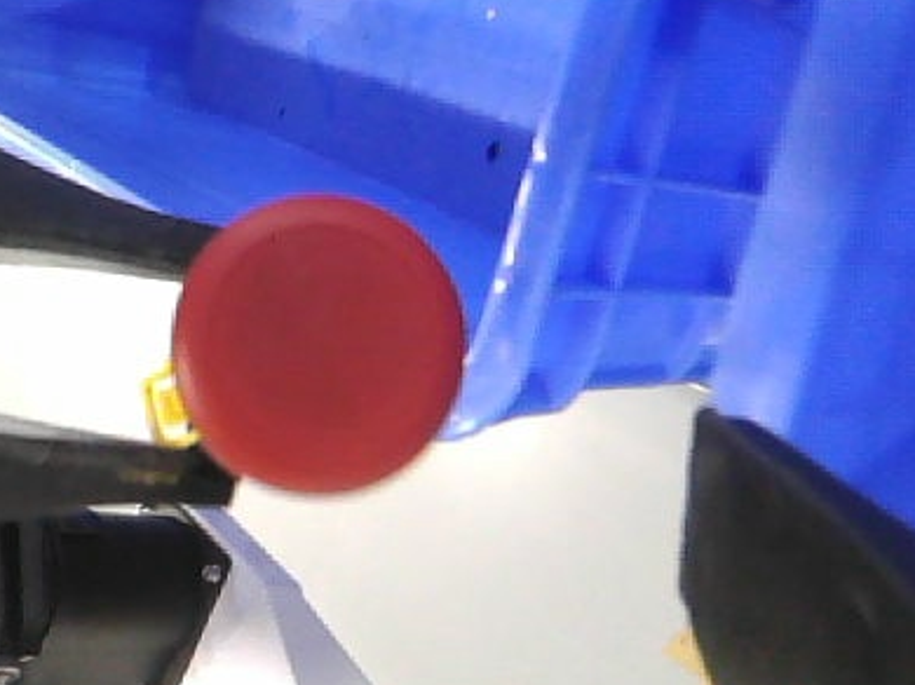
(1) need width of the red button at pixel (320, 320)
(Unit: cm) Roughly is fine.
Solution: Best guess: 3 cm.
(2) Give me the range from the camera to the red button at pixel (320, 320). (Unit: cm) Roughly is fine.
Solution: 14 cm from the camera.
